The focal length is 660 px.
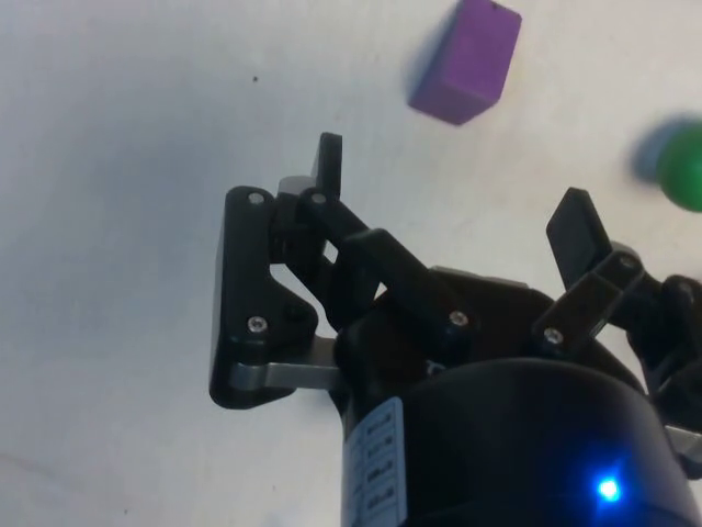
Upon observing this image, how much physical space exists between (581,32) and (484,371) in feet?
0.755

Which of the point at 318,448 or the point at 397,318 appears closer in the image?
the point at 397,318

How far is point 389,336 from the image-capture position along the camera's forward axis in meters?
0.143

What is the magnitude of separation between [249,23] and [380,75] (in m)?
0.062

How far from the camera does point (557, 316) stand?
0.466 feet

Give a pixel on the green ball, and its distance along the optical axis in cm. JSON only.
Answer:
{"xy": [686, 165], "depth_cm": 31.3}

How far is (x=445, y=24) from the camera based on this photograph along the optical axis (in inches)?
11.49

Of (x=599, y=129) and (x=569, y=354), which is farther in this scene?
(x=599, y=129)

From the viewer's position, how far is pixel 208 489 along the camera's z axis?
0.536 meters

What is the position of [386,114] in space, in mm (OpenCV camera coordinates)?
(16, -77, 320)

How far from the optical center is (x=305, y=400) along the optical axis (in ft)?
1.526

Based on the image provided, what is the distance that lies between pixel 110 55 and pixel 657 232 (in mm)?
295

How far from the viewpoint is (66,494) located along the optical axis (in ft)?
1.760

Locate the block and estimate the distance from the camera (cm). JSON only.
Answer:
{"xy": [466, 60], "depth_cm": 28.2}

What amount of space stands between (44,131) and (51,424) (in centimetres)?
24.2

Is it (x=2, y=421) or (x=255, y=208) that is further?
(x=2, y=421)

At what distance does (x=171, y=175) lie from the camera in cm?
34.1

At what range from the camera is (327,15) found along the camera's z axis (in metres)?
0.289

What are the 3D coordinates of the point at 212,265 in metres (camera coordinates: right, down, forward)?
(-0.080, -0.006, 0.381)
